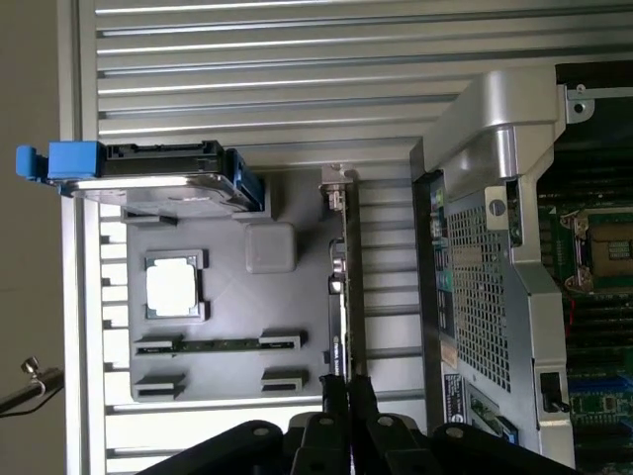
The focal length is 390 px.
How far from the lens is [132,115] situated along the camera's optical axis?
14.73 inches

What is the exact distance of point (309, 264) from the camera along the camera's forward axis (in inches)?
14.24

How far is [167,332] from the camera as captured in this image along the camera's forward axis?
35.8 cm

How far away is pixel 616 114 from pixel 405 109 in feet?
0.574

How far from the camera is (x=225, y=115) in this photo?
0.374 m

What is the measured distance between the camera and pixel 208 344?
0.345m

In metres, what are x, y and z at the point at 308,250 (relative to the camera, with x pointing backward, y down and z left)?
(-0.362, 0.008, 0.007)

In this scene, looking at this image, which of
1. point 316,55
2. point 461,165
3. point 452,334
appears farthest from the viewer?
point 316,55

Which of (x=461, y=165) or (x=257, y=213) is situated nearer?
(x=461, y=165)

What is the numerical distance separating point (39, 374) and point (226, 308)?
39.3cm

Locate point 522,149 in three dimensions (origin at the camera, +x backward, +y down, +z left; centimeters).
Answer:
(-20.1, -4.8, -10.8)

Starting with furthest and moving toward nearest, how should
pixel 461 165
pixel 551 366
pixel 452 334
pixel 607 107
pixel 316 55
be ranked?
pixel 316 55 > pixel 452 334 > pixel 461 165 > pixel 607 107 > pixel 551 366

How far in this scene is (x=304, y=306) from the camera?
0.360 meters

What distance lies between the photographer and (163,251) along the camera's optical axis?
0.353m

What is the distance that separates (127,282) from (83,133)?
151mm

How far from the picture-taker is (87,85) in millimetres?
374

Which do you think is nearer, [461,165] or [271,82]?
[461,165]

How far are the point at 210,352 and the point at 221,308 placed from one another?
0.148ft

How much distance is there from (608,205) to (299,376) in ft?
1.036

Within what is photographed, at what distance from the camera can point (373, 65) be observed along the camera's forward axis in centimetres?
37.4

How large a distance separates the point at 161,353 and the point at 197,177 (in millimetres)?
184

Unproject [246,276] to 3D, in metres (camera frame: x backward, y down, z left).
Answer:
(-0.361, 0.032, 0.064)
